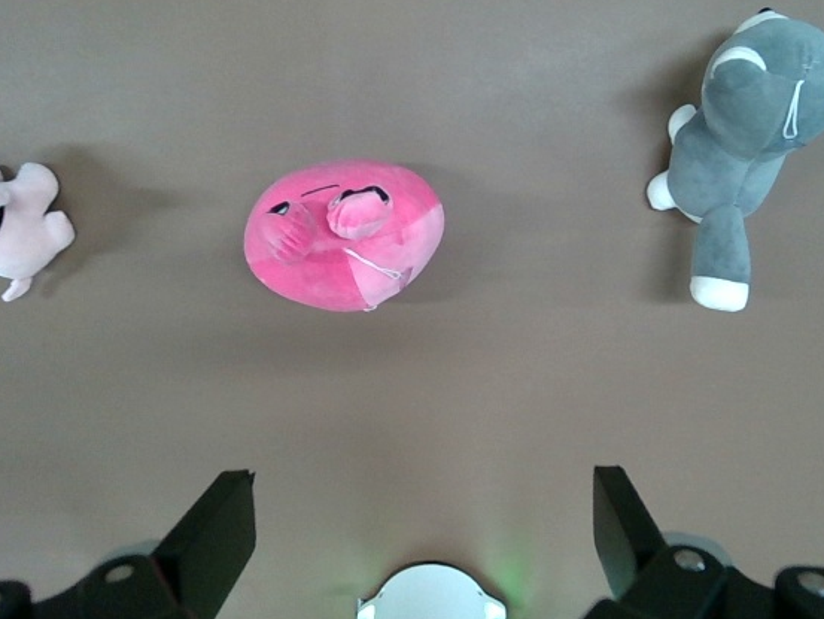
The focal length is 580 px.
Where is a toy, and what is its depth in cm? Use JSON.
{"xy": [23, 236], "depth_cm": 57.8}
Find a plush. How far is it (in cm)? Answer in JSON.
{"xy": [341, 234], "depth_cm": 45.0}
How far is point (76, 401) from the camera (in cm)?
68.3
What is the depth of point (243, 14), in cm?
58.7
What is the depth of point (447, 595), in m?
0.69
